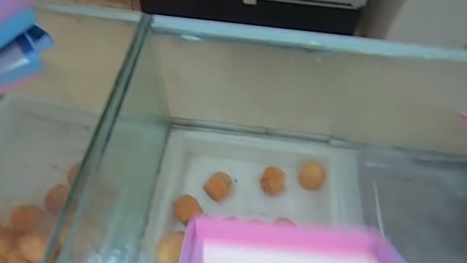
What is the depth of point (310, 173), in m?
0.80
